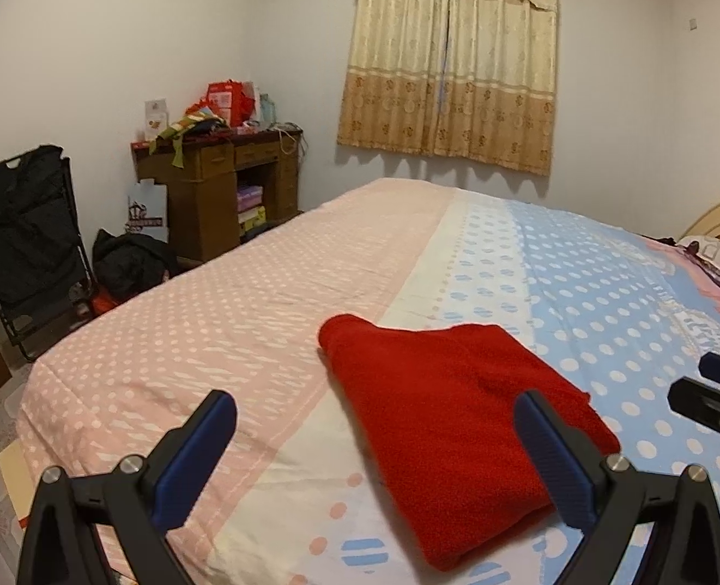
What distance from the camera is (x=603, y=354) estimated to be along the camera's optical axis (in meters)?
0.368

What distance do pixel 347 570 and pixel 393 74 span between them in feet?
7.973

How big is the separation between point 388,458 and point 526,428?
12.4cm

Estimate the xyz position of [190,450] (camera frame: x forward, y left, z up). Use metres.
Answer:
(0.075, 0.046, -0.042)

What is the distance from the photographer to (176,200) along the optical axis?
1.535m

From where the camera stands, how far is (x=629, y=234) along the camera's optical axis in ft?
3.793

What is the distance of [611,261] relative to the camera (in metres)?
0.735

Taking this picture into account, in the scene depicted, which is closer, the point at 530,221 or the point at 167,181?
the point at 530,221

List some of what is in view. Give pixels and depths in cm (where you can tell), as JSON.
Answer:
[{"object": "folded black chair", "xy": [28, 251]}, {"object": "cluttered wooden desk", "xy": [230, 180], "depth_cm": 169.7}, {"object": "red knitted garment", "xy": [458, 426], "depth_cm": 20.5}, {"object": "bed", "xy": [252, 318], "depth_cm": 38.7}]

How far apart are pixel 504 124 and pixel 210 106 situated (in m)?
1.975

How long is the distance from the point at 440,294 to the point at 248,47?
9.095 feet

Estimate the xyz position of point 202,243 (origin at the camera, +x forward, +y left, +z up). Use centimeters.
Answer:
(161.3, 83.1, 25.6)

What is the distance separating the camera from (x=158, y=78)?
57.99 inches

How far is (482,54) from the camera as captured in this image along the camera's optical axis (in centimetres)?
168.7

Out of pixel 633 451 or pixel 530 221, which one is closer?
pixel 633 451

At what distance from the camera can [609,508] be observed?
46 millimetres

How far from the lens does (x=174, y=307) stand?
1.263 feet

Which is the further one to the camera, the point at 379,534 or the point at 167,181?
the point at 167,181
